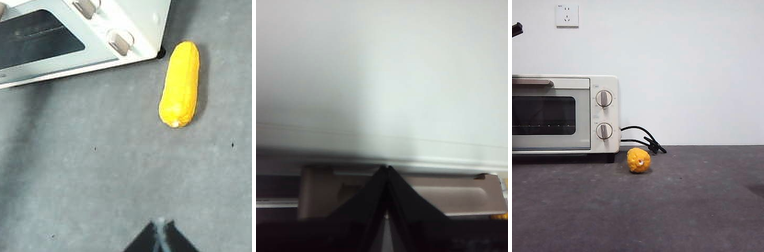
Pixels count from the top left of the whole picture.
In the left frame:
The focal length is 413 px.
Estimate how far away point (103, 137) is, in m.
0.61
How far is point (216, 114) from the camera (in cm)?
52.2
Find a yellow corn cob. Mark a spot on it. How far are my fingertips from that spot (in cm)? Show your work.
Where the fingertips would meet: at (163, 231), depth ~ 13.4 cm
Yellow corn cob: at (180, 83), depth ~ 52.6 cm
Forward = object depth - fingertip depth = 52.6 - 13.4 = 39.2 cm
Right of the fingertips ~ 2.1 cm
Down from the fingertips ~ -11.3 cm
Distance = sqrt(forward**2 + right**2 + down**2) = sqrt(39.2**2 + 2.1**2 + (-11.3)**2) = 40.9 cm
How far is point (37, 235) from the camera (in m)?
0.59
